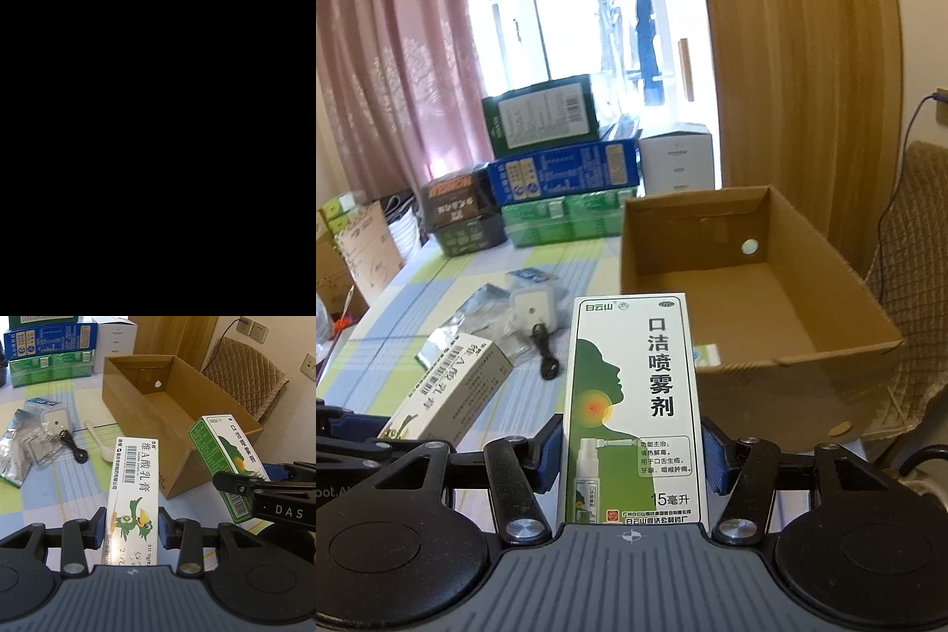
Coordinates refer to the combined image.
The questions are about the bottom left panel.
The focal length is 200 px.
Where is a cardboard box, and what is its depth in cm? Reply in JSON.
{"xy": [126, 405], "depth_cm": 38.0}
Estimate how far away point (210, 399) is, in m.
0.430
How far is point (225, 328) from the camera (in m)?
0.743
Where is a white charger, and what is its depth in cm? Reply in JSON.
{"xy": [54, 421], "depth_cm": 38.1}
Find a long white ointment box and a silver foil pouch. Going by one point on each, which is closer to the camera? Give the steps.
Long white ointment box: at (136, 480), depth ≈ 15.0 cm
Silver foil pouch: at (8, 456), depth ≈ 30.7 cm
Comparison: 15.0 < 30.7
Closer: long white ointment box
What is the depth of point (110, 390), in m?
0.438
